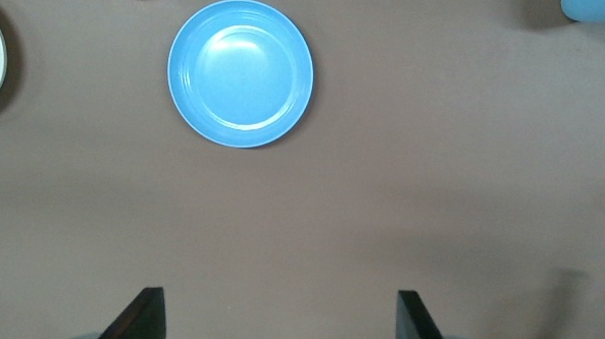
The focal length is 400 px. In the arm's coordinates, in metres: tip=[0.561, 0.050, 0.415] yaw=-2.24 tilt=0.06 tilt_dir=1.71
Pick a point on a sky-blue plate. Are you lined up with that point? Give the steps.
Sky-blue plate: at (240, 73)
Going straight down, the gripper lands at: (313, 151)
Error right in the picture ~ -0.099 m
Error up in the picture ~ 0.113 m
Picture right, in the arm's axes = (cos(yaw), sin(yaw)) = (cos(-2.24), sin(-2.24)) = (-0.620, -0.784)
Picture up, in the arm's axes = (-sin(yaw), cos(yaw)) = (0.784, -0.620)
Move = error right * picture right + error up * picture up = -0.099 * (-0.620, -0.784) + 0.113 * (0.784, -0.620) = (0.150, 0.008) m
New position = tip + move = (0.561, 0.050) + (0.150, 0.008) = (0.711, 0.058) m
Length of the move = sqrt(0.150**2 + 0.008**2) = 0.150 m
Lined up (within 0.02 m)? 0.150 >= 0.02, so no
